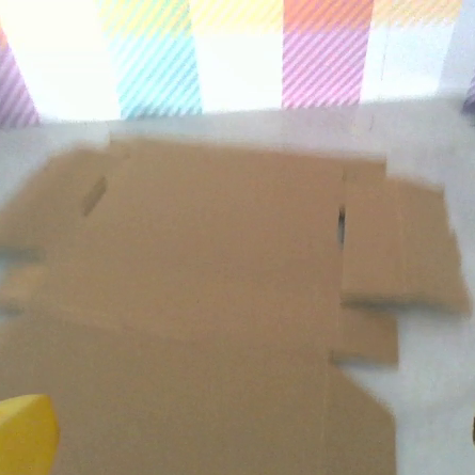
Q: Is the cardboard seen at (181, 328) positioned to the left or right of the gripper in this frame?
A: left
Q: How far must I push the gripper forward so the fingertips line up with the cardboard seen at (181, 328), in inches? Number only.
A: 5.7
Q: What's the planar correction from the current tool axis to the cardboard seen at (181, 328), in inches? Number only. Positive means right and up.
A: -2.0, -3.2
